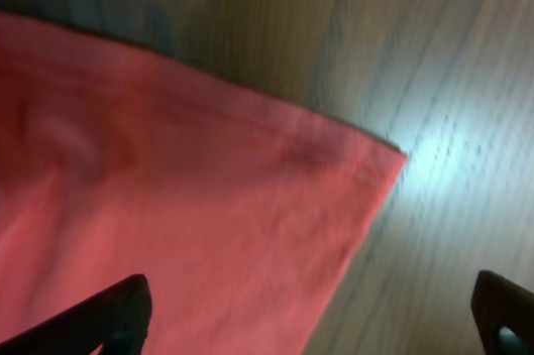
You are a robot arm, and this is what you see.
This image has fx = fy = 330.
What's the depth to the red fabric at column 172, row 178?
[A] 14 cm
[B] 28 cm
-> A
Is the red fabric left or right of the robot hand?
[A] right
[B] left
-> B
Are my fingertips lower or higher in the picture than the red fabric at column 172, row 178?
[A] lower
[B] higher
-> A
